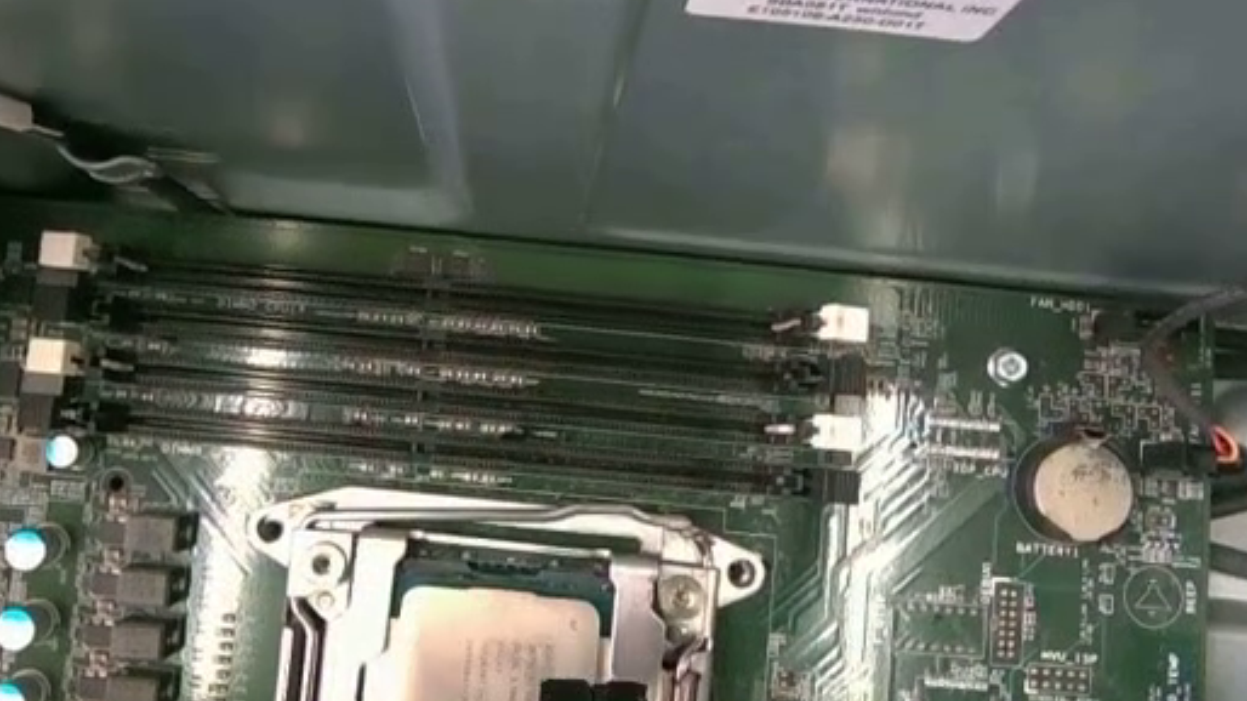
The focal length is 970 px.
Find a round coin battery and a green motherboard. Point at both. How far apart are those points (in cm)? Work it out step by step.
Round coin battery: at (1075, 486), depth: about 18.9 cm
Green motherboard: at (925, 694), depth: about 19.1 cm
Difference in the image plane: about 5.1 cm
Depth difference = 19.1 - 18.9 = 0.2 cm
Total distance = sqrt(difference in the image plane^2 + depth difference^2) = sqrt(5.1^2 + 0.2^2) = 5.1 cm
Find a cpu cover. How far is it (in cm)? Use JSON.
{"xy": [500, 549], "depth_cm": 18.8}
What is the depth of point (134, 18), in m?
0.12
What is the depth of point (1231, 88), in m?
0.10
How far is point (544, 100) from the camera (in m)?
0.13
